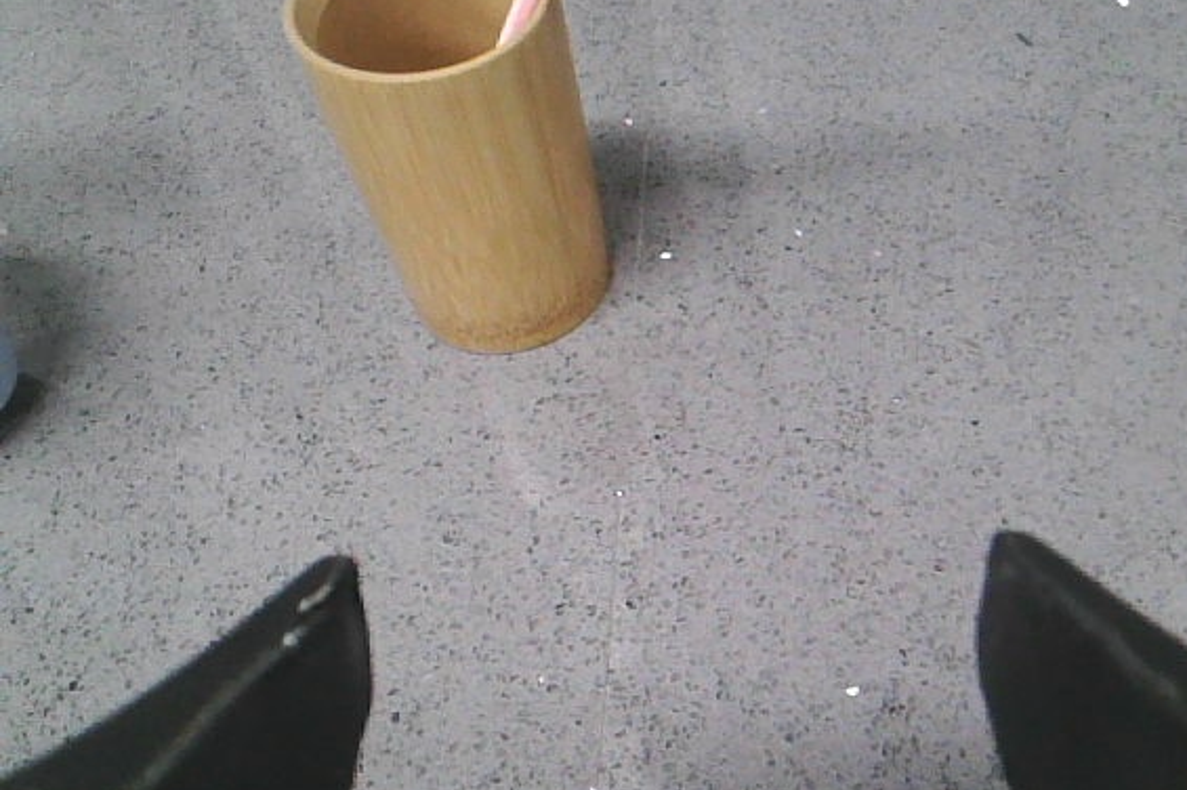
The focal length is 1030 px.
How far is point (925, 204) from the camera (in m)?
0.413
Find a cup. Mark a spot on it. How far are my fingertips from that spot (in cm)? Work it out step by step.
Where the fingertips would meet: pixel (691, 623), depth ≈ 11.7 cm
Cup: pixel (459, 131), depth ≈ 29.4 cm
Ahead = object depth − fingertip depth = 29.4 − 11.7 = 17.7 cm
Right of the fingertips ≈ -6.2 cm
Down from the fingertips ≈ -9.1 cm
Straight-line distance = √(ahead² + right² + down²) = √(17.7² + (-6.2)² + (-9.1)²) = 20.8 cm
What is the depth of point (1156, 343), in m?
0.366
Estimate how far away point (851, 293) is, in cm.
39.0
